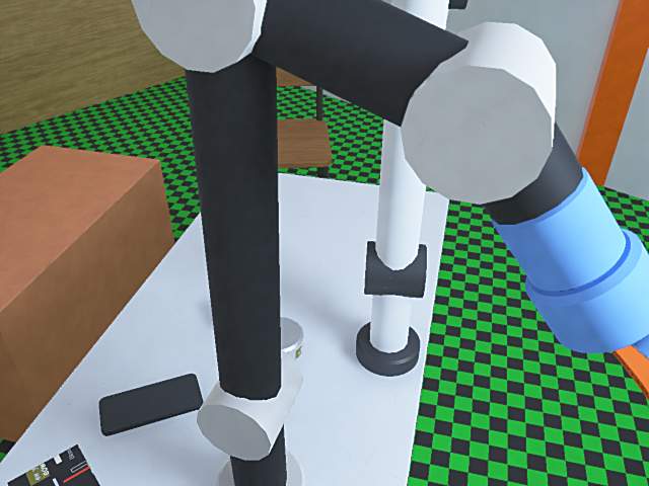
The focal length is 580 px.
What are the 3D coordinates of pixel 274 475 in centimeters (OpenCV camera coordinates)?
(-6.0, 27.6, 68.6)

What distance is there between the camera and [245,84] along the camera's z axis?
15.77 inches

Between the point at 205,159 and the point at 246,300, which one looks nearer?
the point at 205,159

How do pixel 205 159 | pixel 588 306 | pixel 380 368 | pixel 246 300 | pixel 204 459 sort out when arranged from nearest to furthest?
pixel 588 306
pixel 205 159
pixel 246 300
pixel 204 459
pixel 380 368

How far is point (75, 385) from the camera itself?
0.907 m

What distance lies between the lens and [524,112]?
319 millimetres

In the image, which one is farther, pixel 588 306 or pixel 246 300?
pixel 246 300

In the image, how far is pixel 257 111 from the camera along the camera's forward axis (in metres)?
0.417

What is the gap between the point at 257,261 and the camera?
1.619ft

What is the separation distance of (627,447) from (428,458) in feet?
1.981

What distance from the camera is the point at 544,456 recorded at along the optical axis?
171.1 centimetres

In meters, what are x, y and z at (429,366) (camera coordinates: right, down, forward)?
(0.363, 0.426, 1.999)

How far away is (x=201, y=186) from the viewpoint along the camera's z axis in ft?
1.516

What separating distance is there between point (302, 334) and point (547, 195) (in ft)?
2.112

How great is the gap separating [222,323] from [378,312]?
0.385m

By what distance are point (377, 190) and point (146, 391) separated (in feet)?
2.434

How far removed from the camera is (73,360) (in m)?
1.745

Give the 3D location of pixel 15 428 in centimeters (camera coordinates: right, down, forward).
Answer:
(-90.5, 54.5, 169.4)

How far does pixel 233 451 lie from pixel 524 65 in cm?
49.2

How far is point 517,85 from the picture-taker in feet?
1.024

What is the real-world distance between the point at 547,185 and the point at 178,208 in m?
2.622

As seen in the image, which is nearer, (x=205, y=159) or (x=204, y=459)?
(x=205, y=159)

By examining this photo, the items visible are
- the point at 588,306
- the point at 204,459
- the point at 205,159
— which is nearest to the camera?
the point at 588,306
